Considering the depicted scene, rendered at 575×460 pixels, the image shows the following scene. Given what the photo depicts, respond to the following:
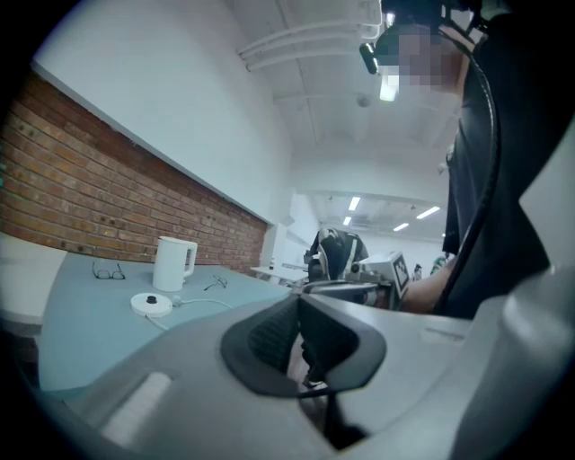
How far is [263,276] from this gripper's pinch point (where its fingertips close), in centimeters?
204.6

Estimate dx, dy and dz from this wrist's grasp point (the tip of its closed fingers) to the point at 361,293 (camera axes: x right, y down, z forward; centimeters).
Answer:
(9.1, 4.0, 5.8)

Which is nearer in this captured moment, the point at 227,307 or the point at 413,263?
the point at 227,307

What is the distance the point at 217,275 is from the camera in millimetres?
905

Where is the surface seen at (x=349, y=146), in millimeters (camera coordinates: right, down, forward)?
(1110, -1565, 2279)

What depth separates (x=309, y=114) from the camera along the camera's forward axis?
182.2 centimetres

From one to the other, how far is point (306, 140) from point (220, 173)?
6.722 feet

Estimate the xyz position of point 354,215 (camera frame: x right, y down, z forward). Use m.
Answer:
(2.614, -0.519, 5.327)

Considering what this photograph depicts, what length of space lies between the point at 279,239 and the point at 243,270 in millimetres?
846

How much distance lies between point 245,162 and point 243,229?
2.631 ft

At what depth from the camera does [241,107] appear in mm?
1061

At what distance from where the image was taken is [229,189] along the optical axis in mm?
1165

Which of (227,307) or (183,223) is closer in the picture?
(227,307)

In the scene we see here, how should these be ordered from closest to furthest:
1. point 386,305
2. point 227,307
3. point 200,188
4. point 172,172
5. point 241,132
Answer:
1. point 386,305
2. point 227,307
3. point 172,172
4. point 200,188
5. point 241,132

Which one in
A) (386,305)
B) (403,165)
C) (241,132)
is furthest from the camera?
(403,165)

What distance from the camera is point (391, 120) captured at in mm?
1575

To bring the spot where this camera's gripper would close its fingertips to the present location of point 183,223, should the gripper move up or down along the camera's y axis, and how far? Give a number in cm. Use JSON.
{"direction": "up", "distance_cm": 8.7}

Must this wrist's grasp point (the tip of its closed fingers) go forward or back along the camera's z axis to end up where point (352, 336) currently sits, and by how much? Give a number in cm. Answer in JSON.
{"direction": "back", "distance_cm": 5.5}

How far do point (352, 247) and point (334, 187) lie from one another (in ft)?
5.030

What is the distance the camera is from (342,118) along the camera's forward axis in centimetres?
183.4

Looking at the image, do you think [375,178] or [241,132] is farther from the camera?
[375,178]

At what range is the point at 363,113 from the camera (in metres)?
1.633

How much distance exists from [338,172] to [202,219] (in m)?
2.159

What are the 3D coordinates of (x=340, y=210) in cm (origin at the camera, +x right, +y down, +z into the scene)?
(194.5, -66.9, 513.7)

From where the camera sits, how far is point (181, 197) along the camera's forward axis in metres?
0.849

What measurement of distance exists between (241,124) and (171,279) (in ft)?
4.731

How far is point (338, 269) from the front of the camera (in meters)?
0.810
